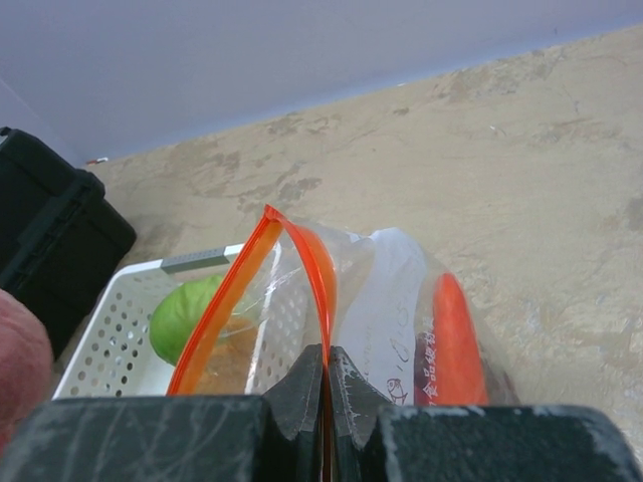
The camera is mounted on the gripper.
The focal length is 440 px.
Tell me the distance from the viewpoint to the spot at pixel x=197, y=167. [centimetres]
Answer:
73.1 cm
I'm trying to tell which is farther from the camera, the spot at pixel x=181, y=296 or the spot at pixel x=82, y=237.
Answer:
the spot at pixel x=82, y=237
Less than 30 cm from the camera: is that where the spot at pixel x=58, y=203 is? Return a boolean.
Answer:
false
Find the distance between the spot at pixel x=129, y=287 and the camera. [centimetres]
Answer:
47.8 cm
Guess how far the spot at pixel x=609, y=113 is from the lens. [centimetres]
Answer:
45.0 cm
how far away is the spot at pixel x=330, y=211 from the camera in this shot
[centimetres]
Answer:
53.0 cm
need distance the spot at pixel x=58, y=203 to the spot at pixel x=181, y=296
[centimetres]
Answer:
27.9 cm
